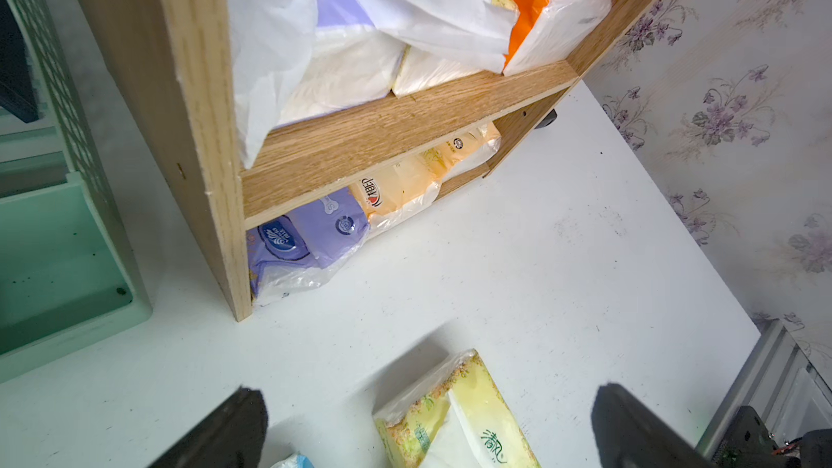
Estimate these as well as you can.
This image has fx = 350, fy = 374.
Operator: How far ahead, along the approach direction, is the purple tissue pack at <312, 233> from the gripper fingers?
a: 9.2 centimetres b: 16.4 centimetres
Robot: b
Operator: Would you say the purple tissue pack at <312, 233> is left or right of the gripper?
a: left b: right
Robot: a
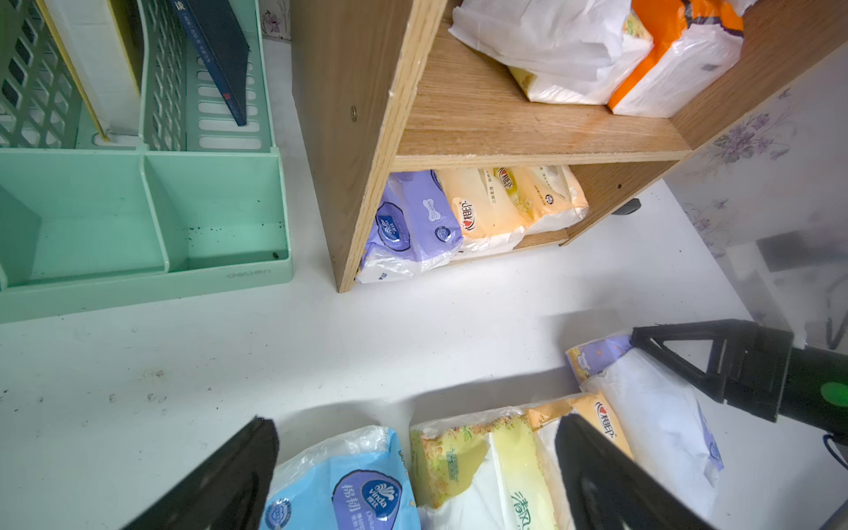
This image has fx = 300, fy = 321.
Operator: How far ahead, along the approach direction, is the purple pack at <413, 225> from the gripper fingers?
a: 138.6 centimetres b: 70.3 centimetres c: 35.6 centimetres d: 18.1 centimetres
Robot: d
Operator: Would you say the pale-orange pack at <481, 215> is left or right of the gripper?
a: right b: left
Robot: a
